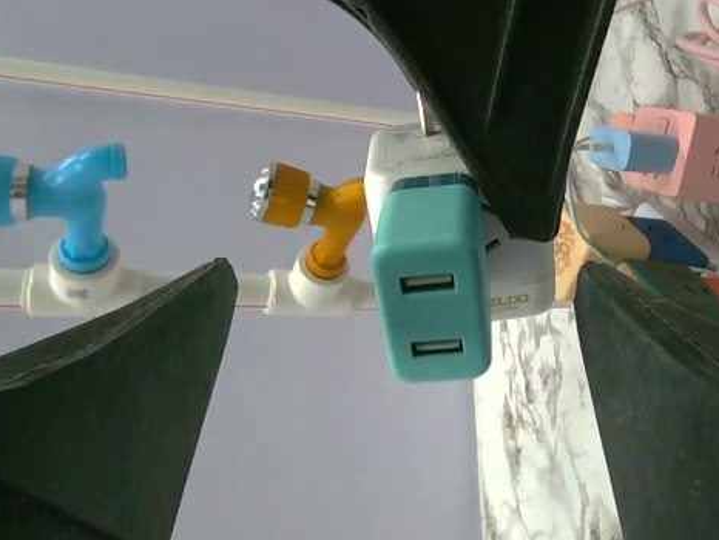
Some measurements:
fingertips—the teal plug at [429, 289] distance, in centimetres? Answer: 1 cm
